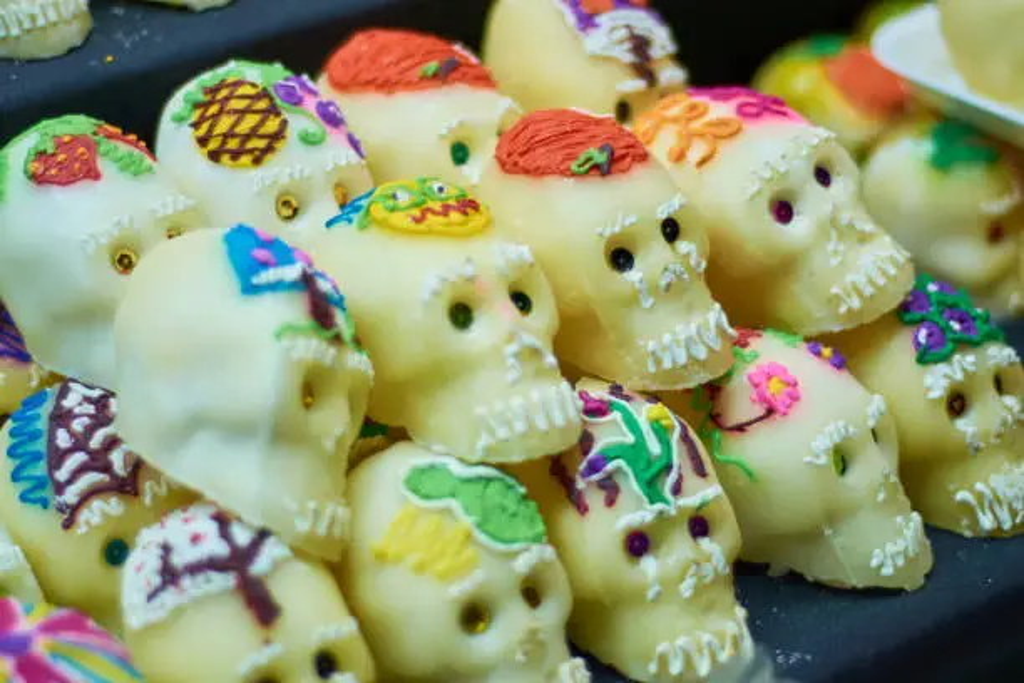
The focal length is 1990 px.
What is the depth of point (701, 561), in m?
0.458
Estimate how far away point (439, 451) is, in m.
0.445
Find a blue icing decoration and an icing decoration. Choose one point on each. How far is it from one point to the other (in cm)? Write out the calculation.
Blue icing decoration: pixel (273, 265), depth: about 42.5 cm
Icing decoration: pixel (404, 64), depth: about 52.6 cm
Offset across the image: about 6.1 cm
Depth offset = 52.6 - 42.5 = 10.1 cm
Distance = sqrt(offset across the image^2 + depth offset^2) = sqrt(6.1^2 + 10.1^2) = 11.8 cm
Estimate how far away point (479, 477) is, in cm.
43.9
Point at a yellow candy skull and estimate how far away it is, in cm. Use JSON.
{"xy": [450, 322], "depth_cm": 44.2}
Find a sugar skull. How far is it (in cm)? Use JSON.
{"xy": [246, 380], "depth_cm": 41.4}
